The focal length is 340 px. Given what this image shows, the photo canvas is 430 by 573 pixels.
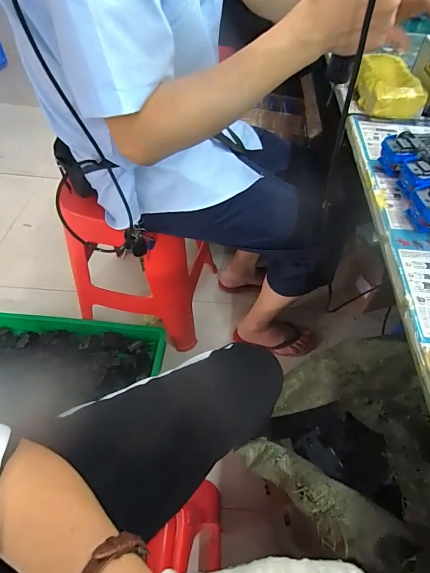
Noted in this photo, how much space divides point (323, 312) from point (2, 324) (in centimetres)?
101.3

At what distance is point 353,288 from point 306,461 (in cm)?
79.4

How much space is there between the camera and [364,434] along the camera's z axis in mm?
483

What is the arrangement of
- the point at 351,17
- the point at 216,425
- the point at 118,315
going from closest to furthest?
the point at 351,17, the point at 216,425, the point at 118,315

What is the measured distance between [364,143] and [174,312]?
26.17 inches

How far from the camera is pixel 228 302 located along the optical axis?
1.190 meters

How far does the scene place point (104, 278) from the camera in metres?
1.238

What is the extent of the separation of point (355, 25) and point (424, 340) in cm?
34.0

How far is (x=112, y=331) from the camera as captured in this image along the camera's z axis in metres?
1.049

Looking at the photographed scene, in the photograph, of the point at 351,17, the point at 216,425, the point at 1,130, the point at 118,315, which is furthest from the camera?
the point at 1,130

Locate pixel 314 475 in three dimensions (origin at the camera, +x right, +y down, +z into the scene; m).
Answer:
(0.140, 0.265, 0.462)

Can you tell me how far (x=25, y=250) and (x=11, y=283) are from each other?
147 mm

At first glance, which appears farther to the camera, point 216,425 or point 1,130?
point 1,130

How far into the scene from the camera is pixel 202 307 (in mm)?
1165

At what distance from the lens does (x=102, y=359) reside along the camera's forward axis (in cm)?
103.5

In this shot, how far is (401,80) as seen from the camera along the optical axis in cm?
54.2

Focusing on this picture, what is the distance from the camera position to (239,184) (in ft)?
2.127

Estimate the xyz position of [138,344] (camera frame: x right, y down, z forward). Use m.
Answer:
(-0.227, 0.176, 1.047)

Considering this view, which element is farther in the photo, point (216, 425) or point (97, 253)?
point (97, 253)

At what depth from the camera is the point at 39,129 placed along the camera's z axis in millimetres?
1758

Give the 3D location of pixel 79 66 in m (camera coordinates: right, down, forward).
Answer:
(-0.140, -0.231, 0.367)

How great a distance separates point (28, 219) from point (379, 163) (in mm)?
1340
